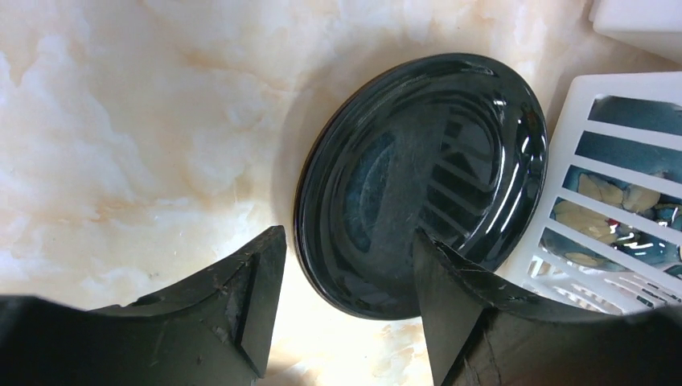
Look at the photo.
(1) Which side edge of the image is the white dish rack located at 612,293 close to, right or left?
Solution: right
(2) Using clock directions with 12 straight ahead, is the white dish rack located at 612,293 nearer 3 o'clock or 9 o'clock for someone behind the camera facing the same way?
Solution: 3 o'clock
